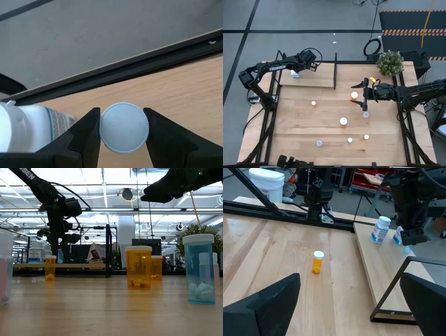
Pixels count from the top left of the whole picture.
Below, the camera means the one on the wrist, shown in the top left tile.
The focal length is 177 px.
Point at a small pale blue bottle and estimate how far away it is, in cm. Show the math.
Position in the image: (123, 127)
Endpoints: (124, 102), (124, 153)
Span in pixels = 153 - 102 = 51 px
Real span ≈ 2.5 cm
Depth = focal length · real span / span in pixels = 177 · 2.5 / 51 = 8.7 cm
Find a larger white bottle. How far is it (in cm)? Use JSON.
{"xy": [0, 130], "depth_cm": 8.8}
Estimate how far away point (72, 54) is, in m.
1.234
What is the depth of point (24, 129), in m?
0.096
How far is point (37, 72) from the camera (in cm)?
126.6
